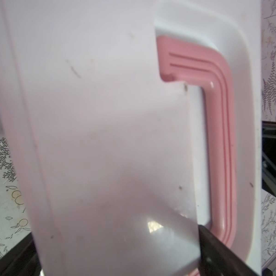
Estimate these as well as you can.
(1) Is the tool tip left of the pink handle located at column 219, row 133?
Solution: yep
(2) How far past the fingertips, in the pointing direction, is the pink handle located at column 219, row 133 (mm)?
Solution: 19 mm
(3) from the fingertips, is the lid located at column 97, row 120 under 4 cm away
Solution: nope
